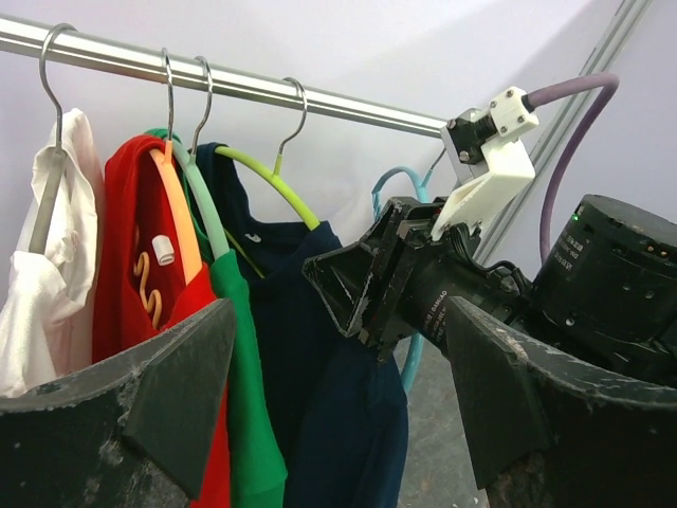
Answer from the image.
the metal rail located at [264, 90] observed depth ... 31cm.
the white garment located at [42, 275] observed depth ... 18cm.
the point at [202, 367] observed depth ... 11cm.
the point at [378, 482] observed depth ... 29cm.
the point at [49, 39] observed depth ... 24cm.
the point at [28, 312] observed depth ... 17cm.
